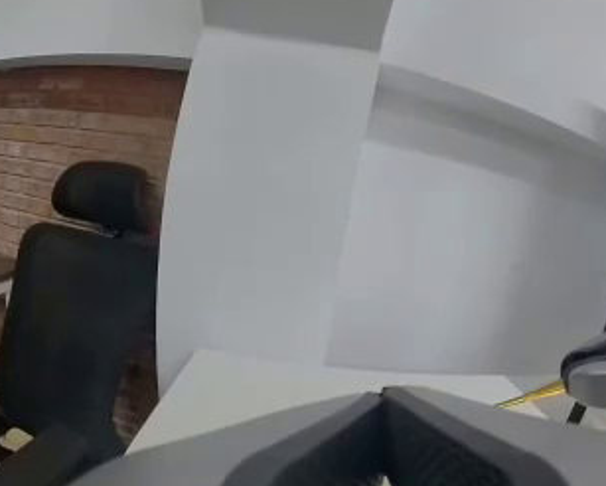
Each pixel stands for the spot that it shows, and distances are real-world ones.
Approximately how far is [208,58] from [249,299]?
49.1cm

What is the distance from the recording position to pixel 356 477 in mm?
81

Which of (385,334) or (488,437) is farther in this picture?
(385,334)

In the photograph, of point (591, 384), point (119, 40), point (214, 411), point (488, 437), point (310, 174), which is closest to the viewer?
point (488, 437)

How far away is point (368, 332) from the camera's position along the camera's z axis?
2.502 ft

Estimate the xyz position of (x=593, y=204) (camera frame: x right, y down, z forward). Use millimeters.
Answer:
(918, -133, 680)

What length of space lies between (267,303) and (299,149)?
31.5 cm

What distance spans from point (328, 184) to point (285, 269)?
0.623 ft

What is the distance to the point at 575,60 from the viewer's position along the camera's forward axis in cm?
53.0

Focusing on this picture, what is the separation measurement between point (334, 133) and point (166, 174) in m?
0.50

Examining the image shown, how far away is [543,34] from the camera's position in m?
0.53

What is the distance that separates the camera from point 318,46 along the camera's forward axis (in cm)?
52.9

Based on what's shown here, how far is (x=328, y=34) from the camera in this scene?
51.6 cm

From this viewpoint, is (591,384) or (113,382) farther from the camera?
(113,382)

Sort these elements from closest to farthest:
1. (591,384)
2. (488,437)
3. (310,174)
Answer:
1. (488,437)
2. (591,384)
3. (310,174)

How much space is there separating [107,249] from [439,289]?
876 millimetres

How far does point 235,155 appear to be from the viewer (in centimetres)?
56.9

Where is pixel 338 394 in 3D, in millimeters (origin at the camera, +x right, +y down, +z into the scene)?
(63, 299, 547)

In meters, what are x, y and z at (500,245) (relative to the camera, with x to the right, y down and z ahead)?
(0.548, 0.007, 0.718)

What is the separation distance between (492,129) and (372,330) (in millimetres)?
641

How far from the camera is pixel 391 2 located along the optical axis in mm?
446

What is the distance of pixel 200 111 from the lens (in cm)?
55.6
